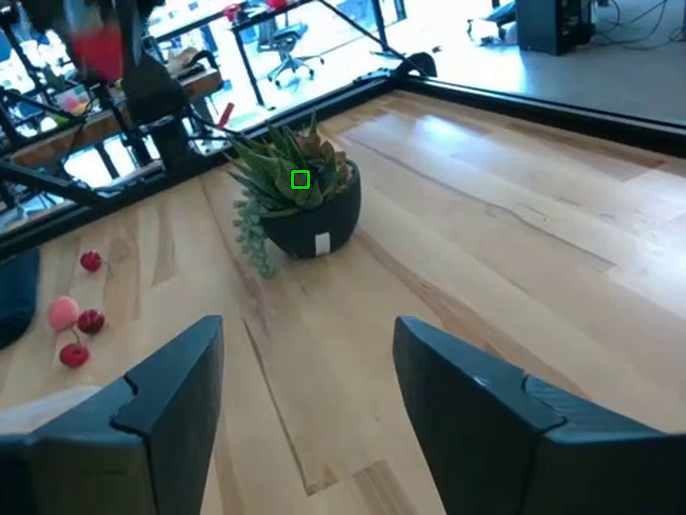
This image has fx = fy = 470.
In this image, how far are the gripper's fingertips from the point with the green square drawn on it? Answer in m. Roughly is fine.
Approx. 0.26 m

